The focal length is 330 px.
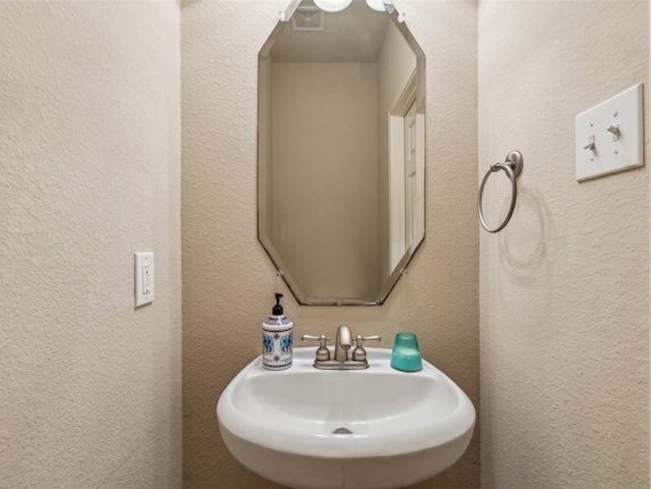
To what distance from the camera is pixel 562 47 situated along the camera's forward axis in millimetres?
622

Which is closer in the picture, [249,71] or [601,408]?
[601,408]

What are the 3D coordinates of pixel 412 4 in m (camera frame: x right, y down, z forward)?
(0.25, -0.69, 0.95)

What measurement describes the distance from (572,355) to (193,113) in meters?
1.05

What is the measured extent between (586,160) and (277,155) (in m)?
0.71

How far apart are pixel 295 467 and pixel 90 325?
418 millimetres

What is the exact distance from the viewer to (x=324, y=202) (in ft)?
3.14

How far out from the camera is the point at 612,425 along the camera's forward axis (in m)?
0.52

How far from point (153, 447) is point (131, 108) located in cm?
76

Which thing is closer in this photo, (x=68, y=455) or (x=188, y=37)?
(x=68, y=455)

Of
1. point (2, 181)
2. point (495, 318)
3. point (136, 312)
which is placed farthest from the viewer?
point (495, 318)

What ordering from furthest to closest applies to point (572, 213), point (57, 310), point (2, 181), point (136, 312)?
point (136, 312) → point (572, 213) → point (57, 310) → point (2, 181)

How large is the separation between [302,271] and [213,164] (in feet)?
1.29

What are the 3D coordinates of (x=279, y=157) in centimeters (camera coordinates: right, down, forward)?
(-13, -25, 95)

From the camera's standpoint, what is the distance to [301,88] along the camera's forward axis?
956 millimetres

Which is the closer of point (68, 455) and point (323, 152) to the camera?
point (68, 455)

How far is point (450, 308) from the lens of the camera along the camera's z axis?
939 millimetres

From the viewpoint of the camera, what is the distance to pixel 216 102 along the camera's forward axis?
36.9 inches

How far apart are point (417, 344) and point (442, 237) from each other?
305 mm

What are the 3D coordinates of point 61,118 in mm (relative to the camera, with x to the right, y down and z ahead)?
(-396, -189, 503)

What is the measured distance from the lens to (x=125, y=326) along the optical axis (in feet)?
2.20

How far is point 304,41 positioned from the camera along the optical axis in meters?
0.95

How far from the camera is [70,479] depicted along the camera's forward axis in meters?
0.52
